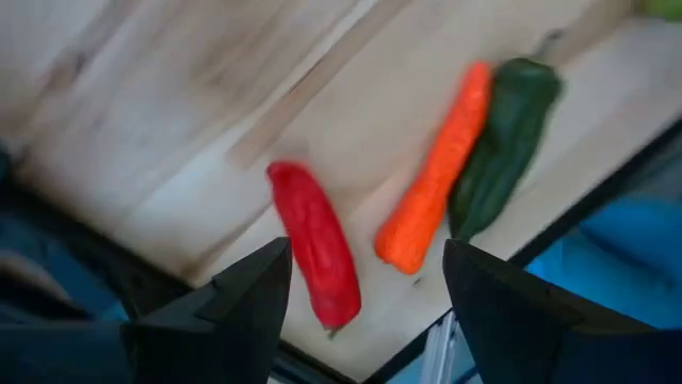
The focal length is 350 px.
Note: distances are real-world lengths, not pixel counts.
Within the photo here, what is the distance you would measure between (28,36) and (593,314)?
0.773ft

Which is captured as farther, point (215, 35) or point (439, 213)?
point (439, 213)

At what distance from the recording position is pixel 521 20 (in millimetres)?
213

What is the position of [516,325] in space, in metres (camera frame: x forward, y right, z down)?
(0.071, 0.036, 0.027)

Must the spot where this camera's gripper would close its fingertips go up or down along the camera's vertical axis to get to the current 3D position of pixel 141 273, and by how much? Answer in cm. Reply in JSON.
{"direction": "down", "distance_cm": 2.9}

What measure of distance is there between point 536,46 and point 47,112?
0.937 feet

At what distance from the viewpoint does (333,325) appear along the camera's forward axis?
23.4 cm

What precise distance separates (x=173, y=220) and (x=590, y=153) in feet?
1.019

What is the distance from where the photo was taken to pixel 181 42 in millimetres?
175

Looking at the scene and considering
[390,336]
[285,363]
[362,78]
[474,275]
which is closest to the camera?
[474,275]

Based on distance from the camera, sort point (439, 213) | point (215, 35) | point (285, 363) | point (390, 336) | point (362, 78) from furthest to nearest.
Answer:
point (390, 336) > point (285, 363) > point (439, 213) > point (362, 78) > point (215, 35)

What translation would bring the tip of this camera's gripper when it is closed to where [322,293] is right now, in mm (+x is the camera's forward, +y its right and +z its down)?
(111, -23, 44)

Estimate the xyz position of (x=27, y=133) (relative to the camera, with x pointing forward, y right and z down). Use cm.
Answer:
(17.5, -16.2, -3.2)

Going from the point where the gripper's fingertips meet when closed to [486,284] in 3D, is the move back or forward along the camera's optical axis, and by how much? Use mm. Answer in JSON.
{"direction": "back", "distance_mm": 28}

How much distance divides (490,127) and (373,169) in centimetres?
7.8

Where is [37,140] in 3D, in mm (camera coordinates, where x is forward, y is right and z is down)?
(177, -158, -29)

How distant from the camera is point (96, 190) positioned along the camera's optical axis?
0.638ft

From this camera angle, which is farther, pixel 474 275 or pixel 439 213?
pixel 439 213

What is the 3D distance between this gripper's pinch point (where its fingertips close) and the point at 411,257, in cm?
12.7

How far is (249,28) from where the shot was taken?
0.590 ft

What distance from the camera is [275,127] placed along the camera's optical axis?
0.205 metres

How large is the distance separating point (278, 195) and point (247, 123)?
0.149ft

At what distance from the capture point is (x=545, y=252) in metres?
0.302

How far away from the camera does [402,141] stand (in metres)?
0.228

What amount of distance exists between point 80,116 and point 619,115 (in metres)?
0.359

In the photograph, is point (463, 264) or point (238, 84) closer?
point (463, 264)

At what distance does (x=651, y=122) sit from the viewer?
0.272 m
